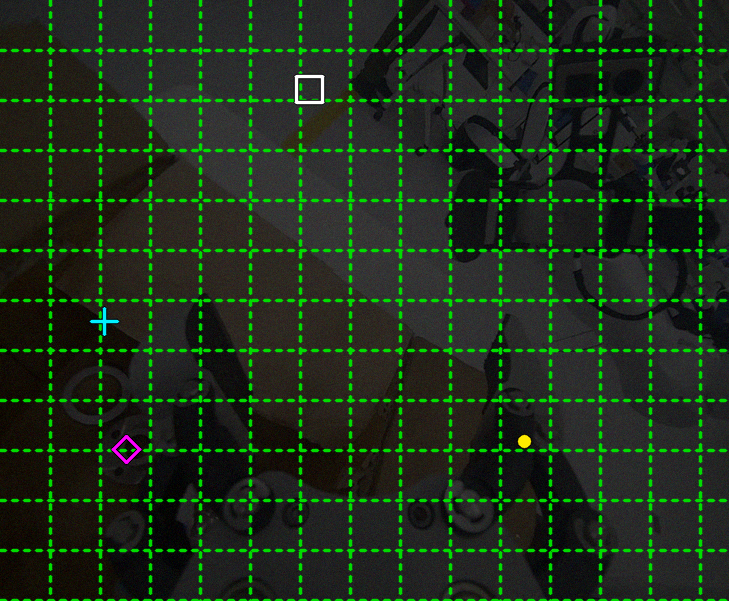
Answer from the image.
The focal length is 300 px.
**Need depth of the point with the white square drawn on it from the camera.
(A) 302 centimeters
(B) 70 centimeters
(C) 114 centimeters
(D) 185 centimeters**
D

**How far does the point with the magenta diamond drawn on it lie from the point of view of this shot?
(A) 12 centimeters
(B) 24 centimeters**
B

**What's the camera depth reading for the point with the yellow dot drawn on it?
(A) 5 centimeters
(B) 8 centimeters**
B

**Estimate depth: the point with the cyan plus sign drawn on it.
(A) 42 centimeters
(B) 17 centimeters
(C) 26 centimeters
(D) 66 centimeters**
C

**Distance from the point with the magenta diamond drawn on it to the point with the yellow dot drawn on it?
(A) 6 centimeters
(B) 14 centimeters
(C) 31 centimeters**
C

